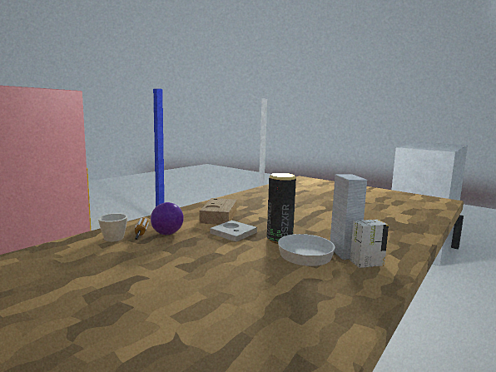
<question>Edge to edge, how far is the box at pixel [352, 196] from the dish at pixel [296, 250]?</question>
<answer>0.006 m.</answer>
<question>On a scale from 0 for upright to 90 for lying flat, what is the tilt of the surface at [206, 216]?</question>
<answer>0°.</answer>
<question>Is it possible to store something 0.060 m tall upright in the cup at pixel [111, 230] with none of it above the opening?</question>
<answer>No.</answer>
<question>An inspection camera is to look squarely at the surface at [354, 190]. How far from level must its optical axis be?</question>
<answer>0°.</answer>
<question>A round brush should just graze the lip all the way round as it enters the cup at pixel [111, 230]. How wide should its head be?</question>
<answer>0.047 m.</answer>
